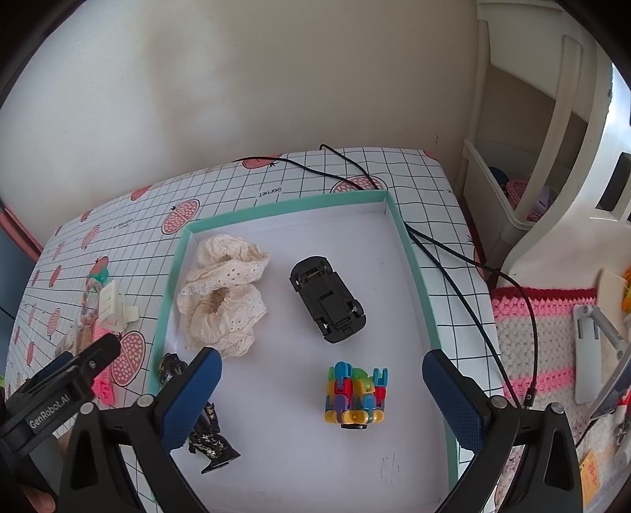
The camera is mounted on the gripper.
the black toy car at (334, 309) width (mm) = 34
